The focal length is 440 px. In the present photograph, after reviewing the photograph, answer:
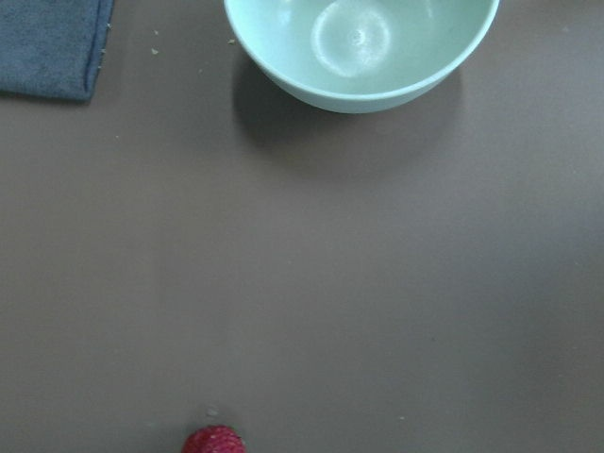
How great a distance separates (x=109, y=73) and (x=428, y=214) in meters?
0.215

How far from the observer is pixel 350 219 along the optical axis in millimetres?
247

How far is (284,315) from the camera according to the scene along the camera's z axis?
0.241 m

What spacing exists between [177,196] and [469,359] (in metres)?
0.186

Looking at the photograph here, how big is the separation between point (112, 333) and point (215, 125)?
13.4 cm

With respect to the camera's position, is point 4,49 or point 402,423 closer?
point 402,423

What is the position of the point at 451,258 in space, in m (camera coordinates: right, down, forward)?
(0.081, 0.018, 0.239)

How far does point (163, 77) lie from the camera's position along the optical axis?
271mm

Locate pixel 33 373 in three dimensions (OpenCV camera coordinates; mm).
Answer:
(-153, 84, 246)

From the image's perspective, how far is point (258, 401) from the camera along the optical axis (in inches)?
9.23

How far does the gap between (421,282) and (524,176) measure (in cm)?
8.3

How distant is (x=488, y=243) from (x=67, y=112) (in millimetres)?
264

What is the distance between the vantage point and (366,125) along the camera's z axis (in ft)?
0.840

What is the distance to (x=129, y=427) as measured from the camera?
23.7 cm

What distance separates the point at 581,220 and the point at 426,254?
8.6 centimetres

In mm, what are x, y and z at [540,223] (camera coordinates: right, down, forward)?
(130, -1, 239)

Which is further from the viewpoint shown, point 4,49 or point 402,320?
point 4,49

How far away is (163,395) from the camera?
239mm

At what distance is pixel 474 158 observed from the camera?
0.812ft

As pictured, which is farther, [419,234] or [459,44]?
[419,234]

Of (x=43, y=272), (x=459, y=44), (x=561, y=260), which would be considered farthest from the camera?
(x=43, y=272)

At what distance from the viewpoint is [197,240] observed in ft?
0.827

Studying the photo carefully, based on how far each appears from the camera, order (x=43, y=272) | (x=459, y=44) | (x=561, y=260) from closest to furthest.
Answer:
(x=459, y=44) → (x=561, y=260) → (x=43, y=272)
